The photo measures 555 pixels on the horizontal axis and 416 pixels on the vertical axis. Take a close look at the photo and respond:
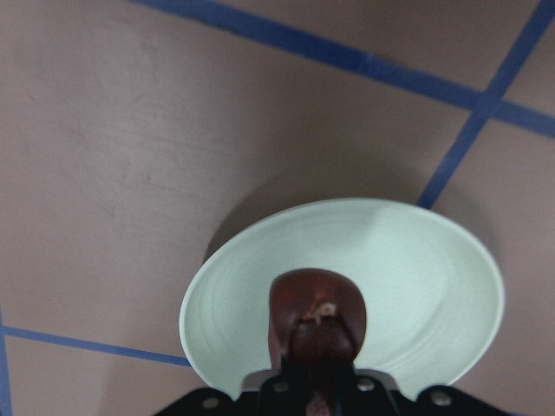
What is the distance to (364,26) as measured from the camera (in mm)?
171

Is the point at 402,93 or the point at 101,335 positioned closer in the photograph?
the point at 402,93

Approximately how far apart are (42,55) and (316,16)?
121 millimetres

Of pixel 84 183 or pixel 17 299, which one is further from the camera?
pixel 17 299

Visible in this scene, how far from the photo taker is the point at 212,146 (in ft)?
0.667

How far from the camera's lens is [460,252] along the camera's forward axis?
22.6 centimetres

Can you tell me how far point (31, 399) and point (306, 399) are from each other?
31.6 centimetres

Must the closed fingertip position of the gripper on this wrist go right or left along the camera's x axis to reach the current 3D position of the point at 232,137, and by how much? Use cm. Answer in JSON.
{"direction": "left", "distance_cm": 3.6}

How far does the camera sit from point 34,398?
32.5 cm

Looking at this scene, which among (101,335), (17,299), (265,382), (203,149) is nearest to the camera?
(265,382)

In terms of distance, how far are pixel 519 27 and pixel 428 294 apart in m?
0.161

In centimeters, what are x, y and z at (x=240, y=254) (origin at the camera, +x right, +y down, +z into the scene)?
(-2.2, 2.6, 23.0)

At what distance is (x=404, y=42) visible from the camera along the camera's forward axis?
0.175 metres

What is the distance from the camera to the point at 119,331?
0.930ft

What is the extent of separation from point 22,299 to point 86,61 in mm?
174

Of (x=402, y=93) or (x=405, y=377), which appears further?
(x=405, y=377)

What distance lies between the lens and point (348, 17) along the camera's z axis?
0.169 meters

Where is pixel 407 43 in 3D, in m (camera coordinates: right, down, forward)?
(0.056, -0.073, 0.176)

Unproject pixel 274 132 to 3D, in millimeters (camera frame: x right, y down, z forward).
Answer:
(-3, -38, 199)

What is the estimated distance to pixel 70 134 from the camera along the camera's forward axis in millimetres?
199

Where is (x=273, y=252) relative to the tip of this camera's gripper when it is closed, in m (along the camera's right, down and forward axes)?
(-0.016, -0.032, 0.078)

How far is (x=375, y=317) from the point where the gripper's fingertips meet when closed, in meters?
0.125

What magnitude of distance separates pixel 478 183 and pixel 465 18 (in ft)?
0.288

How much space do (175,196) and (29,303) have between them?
138 millimetres

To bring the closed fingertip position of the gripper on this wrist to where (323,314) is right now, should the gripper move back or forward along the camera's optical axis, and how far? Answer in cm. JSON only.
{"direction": "back", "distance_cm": 2.8}

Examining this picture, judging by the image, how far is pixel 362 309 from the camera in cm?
14.1

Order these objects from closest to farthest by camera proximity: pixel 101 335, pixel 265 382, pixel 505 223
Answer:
1. pixel 265 382
2. pixel 505 223
3. pixel 101 335
